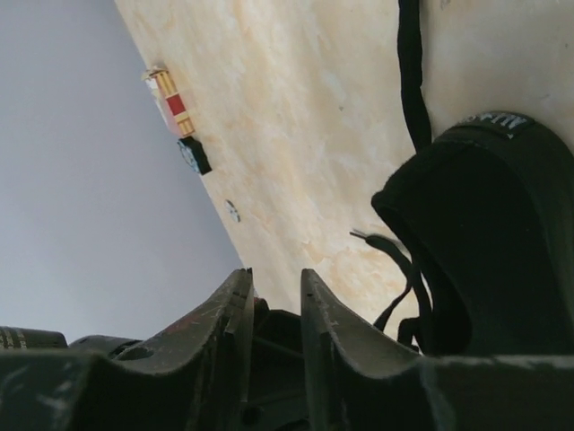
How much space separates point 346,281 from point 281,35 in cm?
23.6

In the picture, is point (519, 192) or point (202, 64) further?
point (202, 64)

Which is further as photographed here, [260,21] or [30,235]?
[30,235]

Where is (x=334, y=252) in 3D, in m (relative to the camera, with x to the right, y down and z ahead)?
(0.047, 0.037, 0.383)

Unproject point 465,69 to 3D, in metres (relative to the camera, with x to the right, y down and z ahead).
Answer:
(0.079, -0.064, 0.171)

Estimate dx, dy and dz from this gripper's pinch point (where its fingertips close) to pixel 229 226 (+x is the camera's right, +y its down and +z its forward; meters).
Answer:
(-0.099, -0.001, 0.547)

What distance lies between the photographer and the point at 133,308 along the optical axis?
72.3 cm

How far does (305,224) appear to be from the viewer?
40.6cm

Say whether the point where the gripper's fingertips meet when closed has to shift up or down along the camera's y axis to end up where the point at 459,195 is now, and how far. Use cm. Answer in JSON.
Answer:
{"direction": "up", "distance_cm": 2.9}

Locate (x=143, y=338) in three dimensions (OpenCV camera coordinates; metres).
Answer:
(-0.278, 0.236, 0.741)

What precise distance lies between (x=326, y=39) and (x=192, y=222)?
56.5cm

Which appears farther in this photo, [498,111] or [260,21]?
[260,21]

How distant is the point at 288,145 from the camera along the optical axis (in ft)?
1.14

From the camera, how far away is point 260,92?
0.34 metres

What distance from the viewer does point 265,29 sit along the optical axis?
0.28 m

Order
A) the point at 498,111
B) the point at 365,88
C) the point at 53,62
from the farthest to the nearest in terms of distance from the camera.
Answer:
the point at 53,62 > the point at 365,88 > the point at 498,111

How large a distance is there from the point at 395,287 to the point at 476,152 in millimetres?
193

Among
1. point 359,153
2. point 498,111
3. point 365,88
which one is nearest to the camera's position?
point 498,111

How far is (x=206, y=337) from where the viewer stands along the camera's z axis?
79 mm

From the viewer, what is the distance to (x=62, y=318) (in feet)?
2.19

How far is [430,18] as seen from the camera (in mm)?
172

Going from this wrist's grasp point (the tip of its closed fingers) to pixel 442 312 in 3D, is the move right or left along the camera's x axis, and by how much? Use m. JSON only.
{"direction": "right", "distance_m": 0.075}

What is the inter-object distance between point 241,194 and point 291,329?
1.134 feet

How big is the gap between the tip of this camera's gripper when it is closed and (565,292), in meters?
0.12

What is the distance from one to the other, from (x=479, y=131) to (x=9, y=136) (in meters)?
0.67

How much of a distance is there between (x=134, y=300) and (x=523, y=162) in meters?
0.71

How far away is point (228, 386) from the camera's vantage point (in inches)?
3.62
